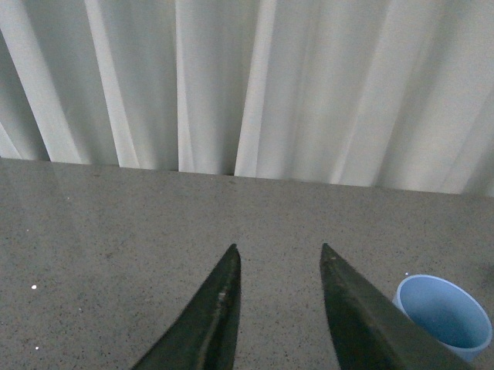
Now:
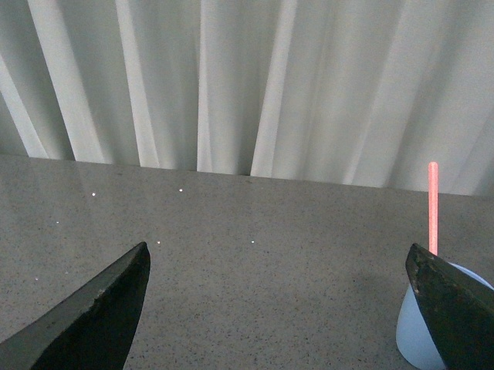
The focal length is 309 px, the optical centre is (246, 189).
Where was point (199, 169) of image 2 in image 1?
[181, 170]
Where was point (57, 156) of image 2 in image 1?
[31, 157]
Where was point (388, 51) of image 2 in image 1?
[375, 46]
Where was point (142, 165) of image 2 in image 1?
[121, 165]
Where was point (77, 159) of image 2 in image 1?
[52, 160]
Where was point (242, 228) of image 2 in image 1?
[223, 234]
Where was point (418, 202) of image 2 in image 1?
[406, 202]
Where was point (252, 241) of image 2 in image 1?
hidden
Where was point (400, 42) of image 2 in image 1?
[388, 37]
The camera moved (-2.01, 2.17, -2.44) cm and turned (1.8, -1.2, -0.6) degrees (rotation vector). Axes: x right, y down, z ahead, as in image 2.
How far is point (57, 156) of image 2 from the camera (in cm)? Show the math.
Same point in image 1: (31, 157)
Lens distortion: small
Corrected for the turn = (31, 157) rotated by (-1.8, 1.2, 0.6) degrees = (41, 165)
Parallax in x = 41 - 57 = -16 px
Pixels from centre = 41 - 246 = -205 px
Depth = (focal length * move right - pixels from centre * move ahead) / parallax = (309 * (-2.01) - (-205) * (-2.44)) / (-16) = (-621.09 - 500.2) / (-16) = -1121.29 / (-16) = 70.1 cm
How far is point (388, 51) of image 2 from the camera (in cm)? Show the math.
Same point in image 1: (375, 46)
Lens distortion: small
Corrected for the turn = (375, 46) rotated by (-1.8, 1.2, 0.6) degrees = (382, 58)
Parallax in y = 58 - 51 = 7 px, too small to triangulate
Depth by eye ~ 51.4 cm
